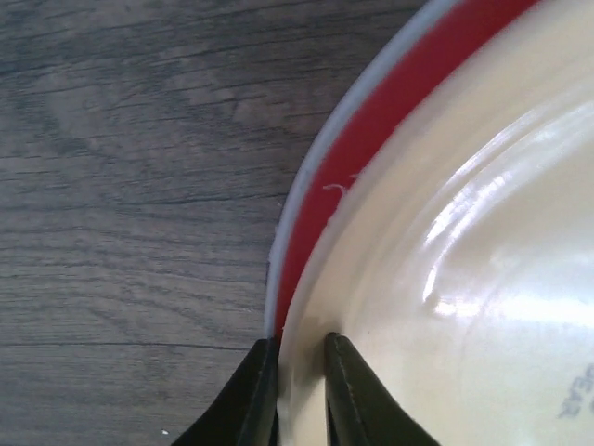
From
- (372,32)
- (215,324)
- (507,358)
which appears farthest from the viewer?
(215,324)

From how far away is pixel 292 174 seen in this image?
108 millimetres

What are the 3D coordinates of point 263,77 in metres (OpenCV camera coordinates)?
(-0.010, -0.040, 0.097)

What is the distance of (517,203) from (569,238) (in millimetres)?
18

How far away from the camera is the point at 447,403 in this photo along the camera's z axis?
0.388 ft

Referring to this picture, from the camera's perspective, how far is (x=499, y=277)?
0.105m

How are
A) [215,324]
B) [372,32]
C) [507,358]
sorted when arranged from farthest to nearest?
1. [215,324]
2. [507,358]
3. [372,32]

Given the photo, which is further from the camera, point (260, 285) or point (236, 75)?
point (260, 285)

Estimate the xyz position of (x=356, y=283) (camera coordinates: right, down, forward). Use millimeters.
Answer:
(15, 15, 98)

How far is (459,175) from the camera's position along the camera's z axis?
0.314 ft

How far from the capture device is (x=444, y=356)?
113 millimetres

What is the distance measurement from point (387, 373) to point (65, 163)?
0.120 metres

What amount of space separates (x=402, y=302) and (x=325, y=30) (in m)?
0.077

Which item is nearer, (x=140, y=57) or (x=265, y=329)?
(x=140, y=57)

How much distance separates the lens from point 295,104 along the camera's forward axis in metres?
0.099

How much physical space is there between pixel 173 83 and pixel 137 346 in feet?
0.329

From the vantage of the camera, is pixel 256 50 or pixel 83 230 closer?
pixel 256 50

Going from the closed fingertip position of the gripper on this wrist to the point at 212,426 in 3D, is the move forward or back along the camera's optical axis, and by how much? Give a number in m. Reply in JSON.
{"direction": "back", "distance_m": 0.041}

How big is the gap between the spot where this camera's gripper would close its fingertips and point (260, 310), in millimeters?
37

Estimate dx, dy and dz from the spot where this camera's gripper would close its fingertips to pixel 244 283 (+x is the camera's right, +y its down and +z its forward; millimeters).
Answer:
(-20, -15, 30)

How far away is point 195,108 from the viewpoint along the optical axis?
102 mm

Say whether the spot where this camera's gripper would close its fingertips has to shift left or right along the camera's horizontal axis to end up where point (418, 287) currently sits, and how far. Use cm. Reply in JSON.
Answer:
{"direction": "right", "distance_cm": 3.4}

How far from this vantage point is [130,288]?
13.0cm

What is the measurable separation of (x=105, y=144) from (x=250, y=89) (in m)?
0.048

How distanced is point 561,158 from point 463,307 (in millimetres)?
48

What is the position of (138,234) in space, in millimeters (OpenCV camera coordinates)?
(-54, 3, 121)

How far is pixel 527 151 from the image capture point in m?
0.093
